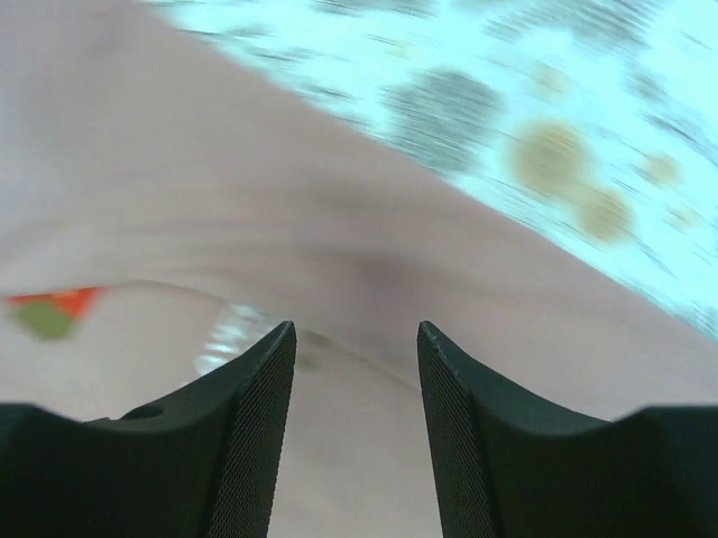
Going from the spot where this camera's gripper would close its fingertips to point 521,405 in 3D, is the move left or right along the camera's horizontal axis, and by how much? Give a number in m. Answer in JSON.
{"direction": "right", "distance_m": 0.030}

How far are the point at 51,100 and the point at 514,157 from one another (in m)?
0.26

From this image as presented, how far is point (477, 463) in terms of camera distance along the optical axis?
0.07 meters

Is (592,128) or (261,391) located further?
(592,128)

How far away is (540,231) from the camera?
0.756 ft

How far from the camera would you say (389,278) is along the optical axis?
0.777 ft

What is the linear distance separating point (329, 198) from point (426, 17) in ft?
0.35

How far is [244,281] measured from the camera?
241 millimetres

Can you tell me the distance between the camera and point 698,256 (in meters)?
0.23

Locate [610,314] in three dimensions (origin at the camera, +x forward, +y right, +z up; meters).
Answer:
(0.230, 0.132, -0.021)

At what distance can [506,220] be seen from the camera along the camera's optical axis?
0.23 metres

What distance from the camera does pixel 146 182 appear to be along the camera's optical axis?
24.1 cm

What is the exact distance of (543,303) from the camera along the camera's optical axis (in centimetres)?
23.2

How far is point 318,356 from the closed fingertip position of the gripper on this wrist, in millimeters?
98

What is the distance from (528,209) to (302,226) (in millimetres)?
120

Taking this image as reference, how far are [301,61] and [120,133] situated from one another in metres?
0.11

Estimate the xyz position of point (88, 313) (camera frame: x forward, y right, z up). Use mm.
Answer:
(248, -154, -22)

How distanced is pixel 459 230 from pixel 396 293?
0.154ft

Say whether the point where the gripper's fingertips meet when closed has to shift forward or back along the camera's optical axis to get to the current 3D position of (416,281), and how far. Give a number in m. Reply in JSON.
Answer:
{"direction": "forward", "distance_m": 0.087}

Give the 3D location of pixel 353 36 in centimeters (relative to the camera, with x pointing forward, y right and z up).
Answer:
(23.2, -0.3, 12.6)

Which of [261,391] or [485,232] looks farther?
[485,232]

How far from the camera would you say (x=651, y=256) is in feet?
0.75

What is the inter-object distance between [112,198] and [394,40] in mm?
176

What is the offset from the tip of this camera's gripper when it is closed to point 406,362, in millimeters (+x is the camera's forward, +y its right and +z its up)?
(89, 27, -29)
